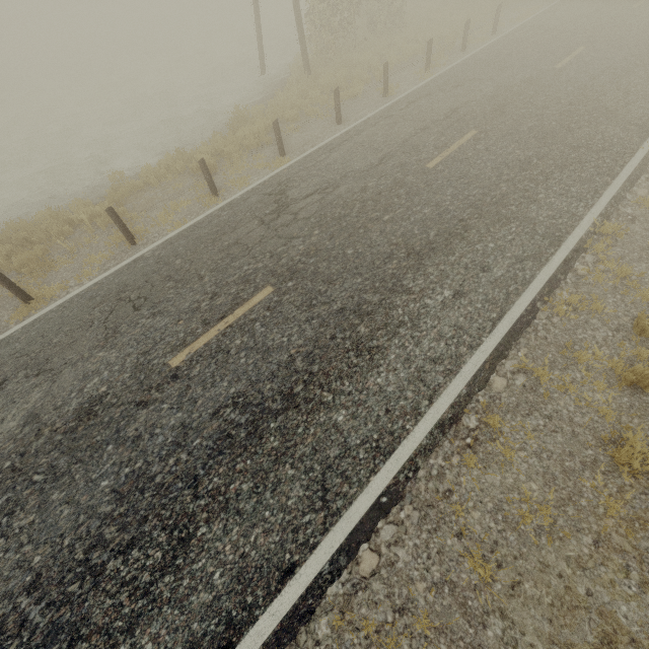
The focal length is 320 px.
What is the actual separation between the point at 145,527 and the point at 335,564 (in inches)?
92.8

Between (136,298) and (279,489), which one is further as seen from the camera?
(136,298)

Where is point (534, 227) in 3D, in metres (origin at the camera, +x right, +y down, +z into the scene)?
(4.14, -1.90, 6.38)

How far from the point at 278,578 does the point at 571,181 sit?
9107mm

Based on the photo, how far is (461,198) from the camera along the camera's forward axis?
7156 millimetres

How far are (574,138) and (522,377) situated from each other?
23.5ft

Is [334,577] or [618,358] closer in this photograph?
[334,577]

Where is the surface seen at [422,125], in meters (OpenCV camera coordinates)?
(2.89, -5.88, 9.58)

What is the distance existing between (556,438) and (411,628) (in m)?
2.82

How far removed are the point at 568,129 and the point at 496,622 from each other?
34.6 ft

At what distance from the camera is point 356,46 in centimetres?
1521

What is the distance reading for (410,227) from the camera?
6773 millimetres

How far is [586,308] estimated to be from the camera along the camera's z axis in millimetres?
5340

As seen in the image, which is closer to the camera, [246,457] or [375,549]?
[375,549]

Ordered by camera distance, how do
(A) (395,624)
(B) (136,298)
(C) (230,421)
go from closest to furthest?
(A) (395,624) < (C) (230,421) < (B) (136,298)

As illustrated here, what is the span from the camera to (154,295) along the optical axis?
6.59 m

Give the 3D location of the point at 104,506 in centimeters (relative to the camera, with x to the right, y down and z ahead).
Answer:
(-284, 235, 419)

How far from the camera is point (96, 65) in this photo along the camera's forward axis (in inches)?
990

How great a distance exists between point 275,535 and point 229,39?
31439mm

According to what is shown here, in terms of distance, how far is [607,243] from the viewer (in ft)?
20.1

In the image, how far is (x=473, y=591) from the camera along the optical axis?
343 centimetres

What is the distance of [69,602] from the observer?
3.63m

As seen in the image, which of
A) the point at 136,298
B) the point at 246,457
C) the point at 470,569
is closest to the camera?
the point at 470,569
